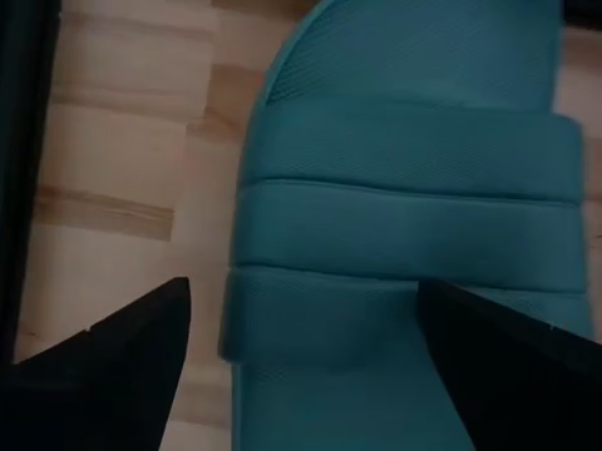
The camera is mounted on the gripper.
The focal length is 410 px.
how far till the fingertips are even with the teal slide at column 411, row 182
1.0 cm.
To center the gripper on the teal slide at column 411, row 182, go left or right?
I'd say right.
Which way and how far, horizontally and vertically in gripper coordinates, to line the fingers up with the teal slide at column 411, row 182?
It's 2.8 cm right and 3.0 cm up in the gripper's frame.
